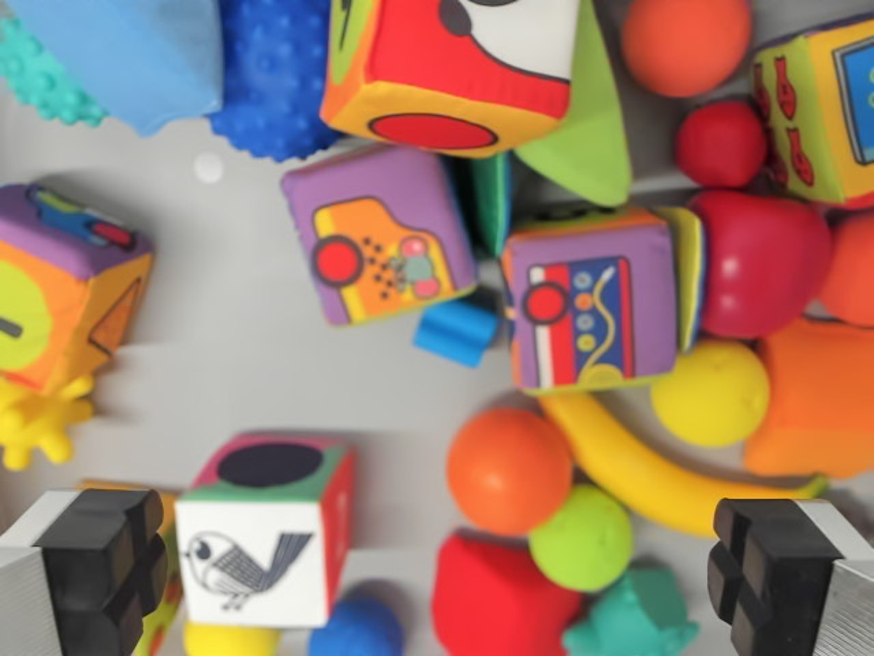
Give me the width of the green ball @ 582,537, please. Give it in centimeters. 6.0 cm
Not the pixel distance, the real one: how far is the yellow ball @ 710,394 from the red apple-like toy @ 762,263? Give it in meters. 0.076 m
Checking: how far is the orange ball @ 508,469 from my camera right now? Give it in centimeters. 37.4 cm
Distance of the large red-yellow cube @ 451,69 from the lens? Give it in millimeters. 235 mm
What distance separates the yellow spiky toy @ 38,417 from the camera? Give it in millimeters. 405 mm
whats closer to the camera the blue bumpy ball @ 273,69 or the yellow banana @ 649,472 the blue bumpy ball
